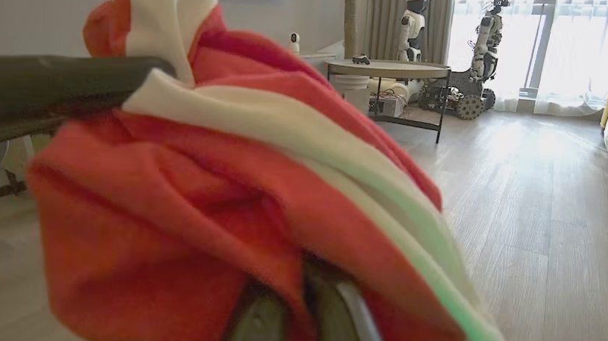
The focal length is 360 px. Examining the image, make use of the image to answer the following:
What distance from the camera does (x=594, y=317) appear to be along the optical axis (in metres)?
0.888

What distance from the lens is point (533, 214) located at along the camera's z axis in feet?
4.609

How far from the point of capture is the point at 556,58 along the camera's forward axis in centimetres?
318.0

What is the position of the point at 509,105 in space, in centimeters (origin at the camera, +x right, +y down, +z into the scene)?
(187.2, -59.3, 333.0)

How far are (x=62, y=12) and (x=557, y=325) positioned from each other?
1979 millimetres

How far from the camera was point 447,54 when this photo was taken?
11.301ft

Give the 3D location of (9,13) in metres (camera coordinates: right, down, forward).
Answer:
(-1.118, -0.595, 1.322)

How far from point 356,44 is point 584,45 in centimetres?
195.3

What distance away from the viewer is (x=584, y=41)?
3.043 m

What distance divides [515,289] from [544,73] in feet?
9.909

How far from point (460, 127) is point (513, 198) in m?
1.257

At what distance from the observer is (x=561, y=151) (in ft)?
7.128

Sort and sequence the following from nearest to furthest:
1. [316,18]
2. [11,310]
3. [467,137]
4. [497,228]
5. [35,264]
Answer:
[11,310]
[35,264]
[497,228]
[467,137]
[316,18]

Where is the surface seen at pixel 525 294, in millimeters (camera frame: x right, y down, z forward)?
(572, 320, 962)

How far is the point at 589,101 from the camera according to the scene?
3.036 metres

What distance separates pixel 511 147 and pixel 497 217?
3.600ft

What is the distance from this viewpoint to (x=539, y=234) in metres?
1.254

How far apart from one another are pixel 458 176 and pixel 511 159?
19.31 inches

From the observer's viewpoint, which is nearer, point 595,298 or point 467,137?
point 595,298

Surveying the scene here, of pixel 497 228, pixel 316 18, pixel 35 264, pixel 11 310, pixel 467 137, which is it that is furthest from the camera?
pixel 316 18

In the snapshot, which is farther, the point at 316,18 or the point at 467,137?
the point at 316,18

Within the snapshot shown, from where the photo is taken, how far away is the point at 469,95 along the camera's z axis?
9.869 ft

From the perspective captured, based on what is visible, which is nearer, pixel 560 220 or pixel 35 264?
pixel 35 264
